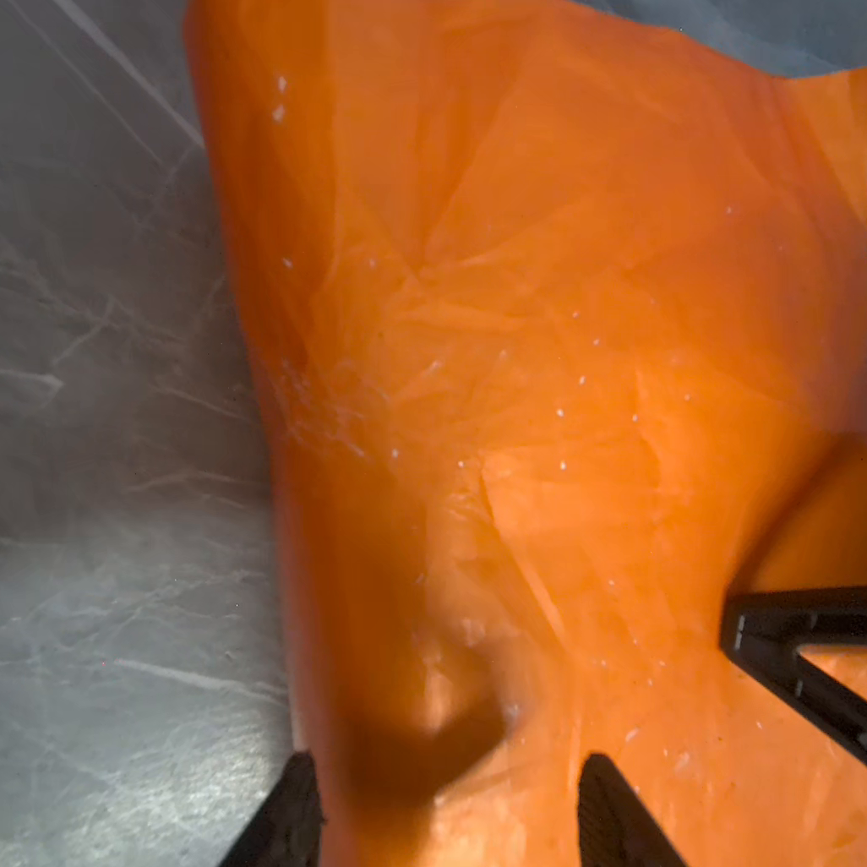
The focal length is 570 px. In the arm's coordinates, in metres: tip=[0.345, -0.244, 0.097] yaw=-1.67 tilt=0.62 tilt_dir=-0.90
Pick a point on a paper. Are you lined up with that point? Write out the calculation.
Paper: pixel (538, 319)
Spot straight below the gripper: (439, 785)
Offset right in the image ≈ 0.022 m
Offset up in the image ≈ 0.076 m
Image right, in the arm's axes = (cos(yaw), sin(yaw)) = (cos(-1.67), sin(-1.67)) = (-0.099, -0.995)
Image up, in the arm's axes = (-sin(yaw), cos(yaw)) = (0.995, -0.099)
Move = offset right * image right + offset up * image up = 0.022 * (-0.099, -0.995) + 0.076 * (0.995, -0.099) = (0.073, -0.029) m
Goal = tip + move = (0.345, -0.244) + (0.073, -0.029) = (0.418, -0.273) m
Distance to move = sqrt(0.073^2 + (-0.029)^2) = 0.079 m
Lined up (within 0.02 m)? 0.079 >= 0.02, so no
